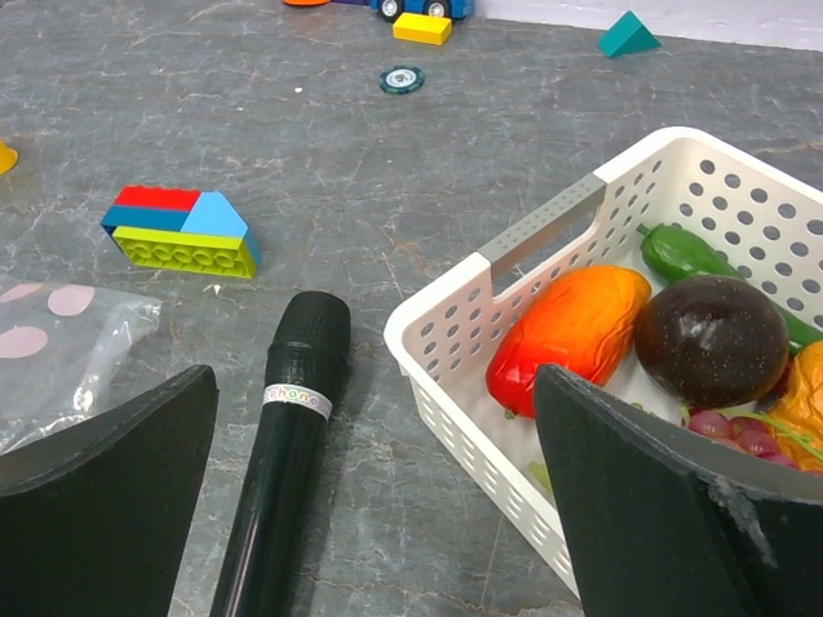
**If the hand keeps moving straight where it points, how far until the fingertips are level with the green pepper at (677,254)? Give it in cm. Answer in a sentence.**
Ignoring sideways offset, the green pepper at (677,254) is ahead of the fingertips along the tool axis by 14.1 centimetres.

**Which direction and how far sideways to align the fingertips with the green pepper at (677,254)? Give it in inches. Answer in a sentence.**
To line the gripper up with the green pepper at (677,254), it needs to move 6.7 inches to the right.

